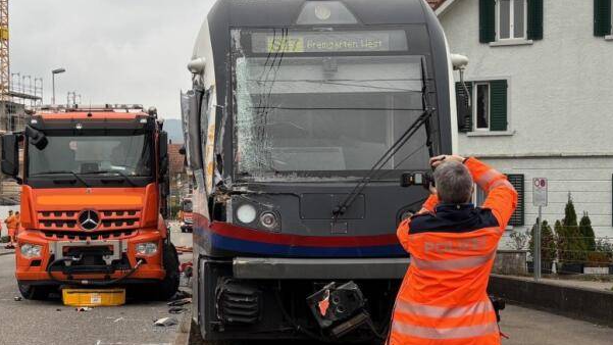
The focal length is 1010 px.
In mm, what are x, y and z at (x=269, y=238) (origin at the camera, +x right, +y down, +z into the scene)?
(-299, 534, 8220)

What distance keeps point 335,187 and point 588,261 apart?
1310 cm

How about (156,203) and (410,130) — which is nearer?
(410,130)

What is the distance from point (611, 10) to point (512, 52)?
9.27 ft

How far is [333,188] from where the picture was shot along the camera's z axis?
8.39m

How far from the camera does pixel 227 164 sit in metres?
8.65

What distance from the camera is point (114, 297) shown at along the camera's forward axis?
48.7 feet

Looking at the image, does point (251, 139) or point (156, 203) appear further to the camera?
point (156, 203)

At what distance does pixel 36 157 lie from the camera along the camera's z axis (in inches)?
584

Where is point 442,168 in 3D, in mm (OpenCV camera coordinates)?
(693, -19, 5205)

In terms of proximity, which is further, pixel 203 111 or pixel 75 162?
pixel 75 162

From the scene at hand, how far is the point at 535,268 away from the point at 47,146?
855 cm

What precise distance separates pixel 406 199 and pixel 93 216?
7.08 m

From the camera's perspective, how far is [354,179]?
27.9 feet

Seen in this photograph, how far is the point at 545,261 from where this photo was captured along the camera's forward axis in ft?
67.1

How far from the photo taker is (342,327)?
7.72 metres

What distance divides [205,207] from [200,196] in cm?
61

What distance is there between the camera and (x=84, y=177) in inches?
578

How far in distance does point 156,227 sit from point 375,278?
7.21 meters

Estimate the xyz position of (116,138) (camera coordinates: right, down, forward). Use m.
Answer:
(-2.83, -0.51, 15.01)

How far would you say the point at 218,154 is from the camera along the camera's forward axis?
344 inches
